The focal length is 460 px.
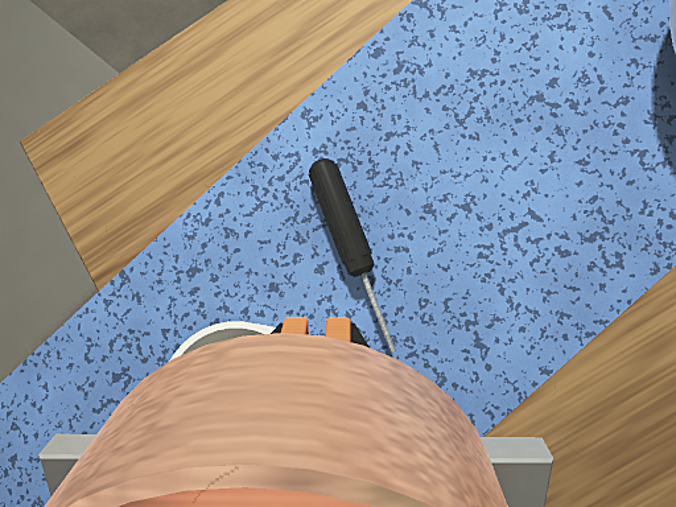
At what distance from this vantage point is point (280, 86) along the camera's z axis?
1.054 ft

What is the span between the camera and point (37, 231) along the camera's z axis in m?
1.289

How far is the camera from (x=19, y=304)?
1.275 meters

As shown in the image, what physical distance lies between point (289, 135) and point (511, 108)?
148mm

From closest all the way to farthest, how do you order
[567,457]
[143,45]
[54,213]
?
[567,457] → [143,45] → [54,213]

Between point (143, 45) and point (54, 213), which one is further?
point (54, 213)

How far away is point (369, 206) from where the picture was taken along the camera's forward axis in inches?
12.03

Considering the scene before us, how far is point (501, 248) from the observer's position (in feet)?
0.960

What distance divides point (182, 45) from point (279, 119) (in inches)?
3.67

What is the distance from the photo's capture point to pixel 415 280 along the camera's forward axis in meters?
0.297

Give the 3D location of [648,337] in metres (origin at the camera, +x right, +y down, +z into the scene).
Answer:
(0.188, 0.051, 0.278)

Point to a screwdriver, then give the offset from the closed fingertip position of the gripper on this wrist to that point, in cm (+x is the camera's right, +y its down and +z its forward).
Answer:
(345,229), offset (1.1, -3.8, 14.6)

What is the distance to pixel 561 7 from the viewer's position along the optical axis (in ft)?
0.992

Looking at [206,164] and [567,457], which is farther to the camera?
[206,164]

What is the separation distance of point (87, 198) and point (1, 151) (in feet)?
4.255

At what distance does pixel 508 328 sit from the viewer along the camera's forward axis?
0.288 m

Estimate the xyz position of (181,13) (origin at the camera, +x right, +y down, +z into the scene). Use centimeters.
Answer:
(-24.5, -37.5, 71.8)

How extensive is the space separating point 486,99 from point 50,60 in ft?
4.811
